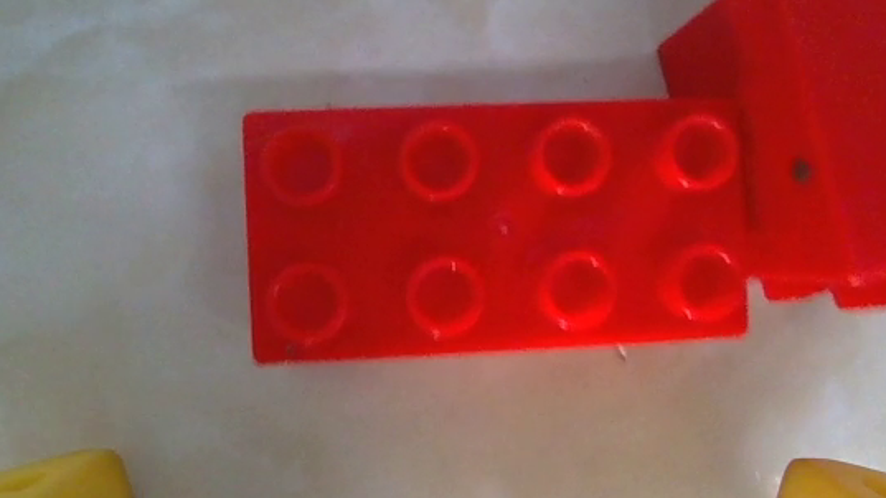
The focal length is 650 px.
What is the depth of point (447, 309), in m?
0.08
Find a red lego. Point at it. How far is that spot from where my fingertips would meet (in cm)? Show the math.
Where the fingertips would meet: pixel (453, 489), depth ≈ 9.4 cm
Red lego: pixel (485, 226), depth ≈ 7.8 cm
Ahead = object depth - fingertip depth = 7.8 - 9.4 = -1.6 cm
Right of the fingertips ≈ 0.4 cm
Down from the fingertips ≈ -3.7 cm
Distance = sqrt(ahead^2 + right^2 + down^2) = sqrt((-1.6)^2 + 0.4^2 + (-3.7)^2) = 4.1 cm
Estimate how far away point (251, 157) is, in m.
0.08
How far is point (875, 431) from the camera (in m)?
0.10
